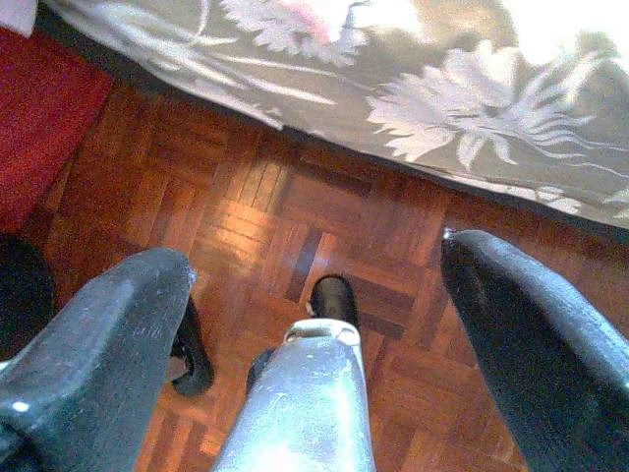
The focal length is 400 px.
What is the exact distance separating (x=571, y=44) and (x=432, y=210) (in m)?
0.428

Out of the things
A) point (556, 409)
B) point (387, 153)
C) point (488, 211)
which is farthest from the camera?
point (488, 211)

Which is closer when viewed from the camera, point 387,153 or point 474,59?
point 474,59

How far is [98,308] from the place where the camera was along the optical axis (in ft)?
0.214

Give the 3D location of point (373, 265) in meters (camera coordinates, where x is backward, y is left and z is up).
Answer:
(-0.660, -0.109, -0.053)

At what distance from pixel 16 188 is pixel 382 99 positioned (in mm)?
633

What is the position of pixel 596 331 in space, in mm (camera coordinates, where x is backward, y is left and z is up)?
(-60, -45, -15)

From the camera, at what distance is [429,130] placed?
13.83 inches

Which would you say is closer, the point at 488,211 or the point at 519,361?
the point at 519,361

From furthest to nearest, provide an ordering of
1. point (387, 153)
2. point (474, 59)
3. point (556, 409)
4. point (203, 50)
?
1. point (387, 153)
2. point (203, 50)
3. point (474, 59)
4. point (556, 409)

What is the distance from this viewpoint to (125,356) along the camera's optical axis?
0.067 m

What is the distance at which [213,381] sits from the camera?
69.6 cm

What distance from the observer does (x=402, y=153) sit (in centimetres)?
41.3

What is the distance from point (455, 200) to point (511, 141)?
0.321m

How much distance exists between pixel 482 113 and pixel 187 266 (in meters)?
0.276

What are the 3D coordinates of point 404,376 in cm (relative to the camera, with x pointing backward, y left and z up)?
(-66.3, -16.2, -24.0)

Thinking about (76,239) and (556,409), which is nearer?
(556,409)

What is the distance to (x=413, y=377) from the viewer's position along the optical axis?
2.170 feet

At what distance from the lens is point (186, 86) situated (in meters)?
0.430

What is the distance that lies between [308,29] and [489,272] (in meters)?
0.238

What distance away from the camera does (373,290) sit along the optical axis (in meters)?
0.661

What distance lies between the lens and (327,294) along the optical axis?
2.061ft

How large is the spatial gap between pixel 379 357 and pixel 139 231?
0.476 metres
